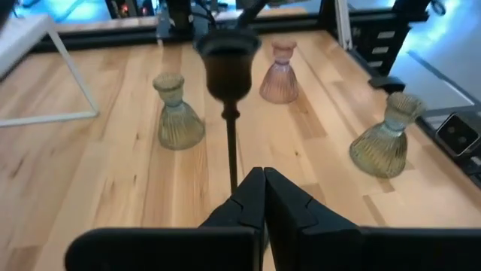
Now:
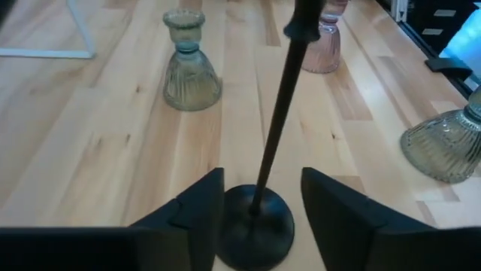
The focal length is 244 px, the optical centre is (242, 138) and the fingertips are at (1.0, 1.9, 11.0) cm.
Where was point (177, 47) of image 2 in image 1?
[166, 103]
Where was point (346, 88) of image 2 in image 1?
[306, 112]
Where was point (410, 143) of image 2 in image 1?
[356, 151]
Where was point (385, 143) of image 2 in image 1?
[338, 154]
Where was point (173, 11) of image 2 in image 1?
[159, 77]
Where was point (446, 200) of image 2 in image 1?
[384, 191]
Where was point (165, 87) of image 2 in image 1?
[160, 133]
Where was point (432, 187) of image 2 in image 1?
[374, 183]
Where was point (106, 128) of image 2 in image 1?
[116, 172]
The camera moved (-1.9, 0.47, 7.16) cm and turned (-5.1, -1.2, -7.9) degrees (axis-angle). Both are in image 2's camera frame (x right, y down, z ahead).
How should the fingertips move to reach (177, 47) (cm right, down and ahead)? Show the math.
Same point in image 1: (166, 103)
Lens distortion: small
Corrected for the turn = (166, 103) rotated by (5.1, 1.2, 7.9) degrees = (177, 71)
Shift in y = 71 - 47 = 24 px
Pixels from centre = 71 - 138 = -67 px
Depth = (focal length × move down - pixels from centre × move ahead) / shift = (244 × 0.47 - (-67) × 7.16) / 24 = (114.68 - (-479.72)) / 24 = 594.4 / 24 = 24.8 cm
Right of the camera = (x - centre x) × depth / focal length = (177 - 242) × 24.8 / 244 = -6.6 cm
Down from the camera = (y - centre y) × depth / focal length = (47 - 138) × 24.8 / 244 = -9.2 cm
Offset = (right, down, depth) - fingertips = (-6.6, -9.2, 24.8) - (1.0, 1.9, 11.0) = (-7.6, -11.1, 13.8) cm
Is that point where the fingertips would close? no
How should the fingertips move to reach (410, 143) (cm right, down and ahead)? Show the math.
Same point in image 1: (356, 151)
Lens distortion: small
Corrected for the turn = (356, 151) rotated by (5.1, 1.2, 7.9) degrees = (360, 145)
Shift in x = 360 - 410 = -50 px
Pixels from centre = 360 - 242 = 118 px
Depth = (focal length × move right - pixels from centre × move ahead) / shift = (244 × (-1.9) - 118 × 7.16) / (-50) = (-463.6 - 844.88) / (-50) = -1308.48 / (-50) = 26.2 cm
Right of the camera ≈ 18.3 cm
Down from the camera ≈ 0.6 cm
Offset = (right, down, depth) - fingertips = (18.3, 0.6, 26.2) - (1.0, 1.9, 11.0) = (17.3, -1.3, 15.2) cm
Is that point where the fingertips would close? no
